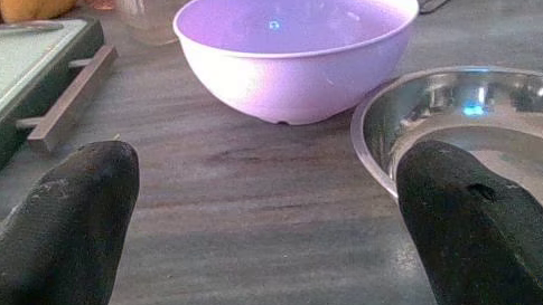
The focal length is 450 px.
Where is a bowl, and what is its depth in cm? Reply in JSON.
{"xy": [300, 58], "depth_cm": 20.5}
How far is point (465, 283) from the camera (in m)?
0.074
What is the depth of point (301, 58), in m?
0.205
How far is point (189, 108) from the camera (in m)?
0.300
